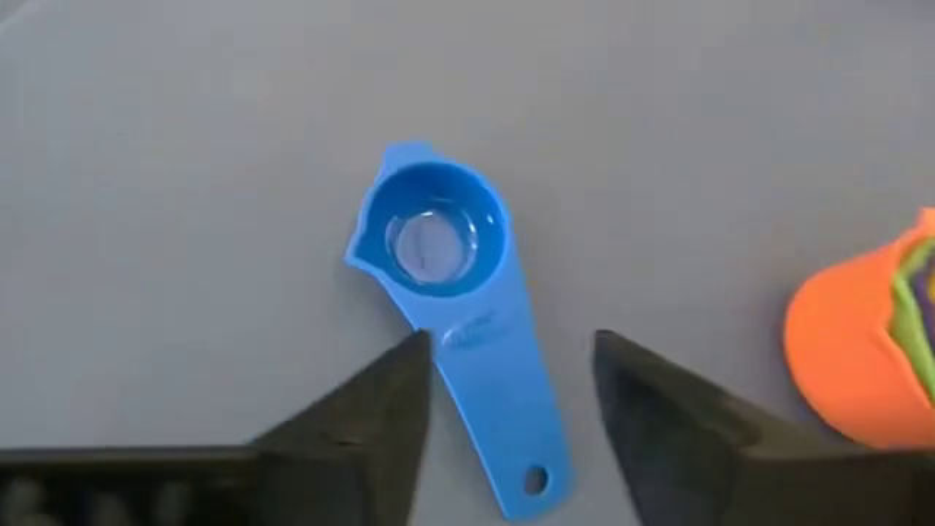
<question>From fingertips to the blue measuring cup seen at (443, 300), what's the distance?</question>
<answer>60 mm</answer>
